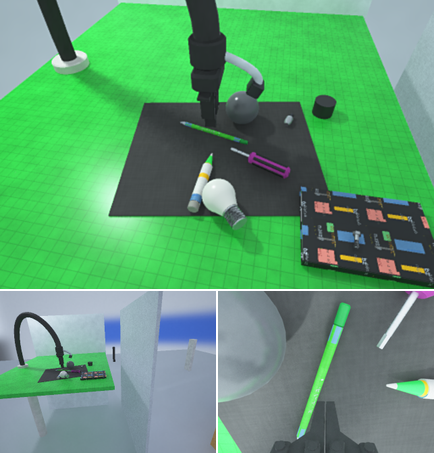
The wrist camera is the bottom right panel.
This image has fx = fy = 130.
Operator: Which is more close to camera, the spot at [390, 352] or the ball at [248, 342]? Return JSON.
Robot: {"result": "ball at [248, 342]"}
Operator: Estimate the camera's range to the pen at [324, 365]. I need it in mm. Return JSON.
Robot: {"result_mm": 107}
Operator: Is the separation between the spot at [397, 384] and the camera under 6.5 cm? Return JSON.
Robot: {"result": false}
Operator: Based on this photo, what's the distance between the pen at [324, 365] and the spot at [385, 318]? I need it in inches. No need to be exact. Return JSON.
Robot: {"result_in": 2}
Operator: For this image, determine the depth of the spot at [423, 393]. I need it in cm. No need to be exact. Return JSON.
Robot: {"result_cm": 11}
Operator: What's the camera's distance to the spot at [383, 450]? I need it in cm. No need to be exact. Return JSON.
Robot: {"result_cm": 17}
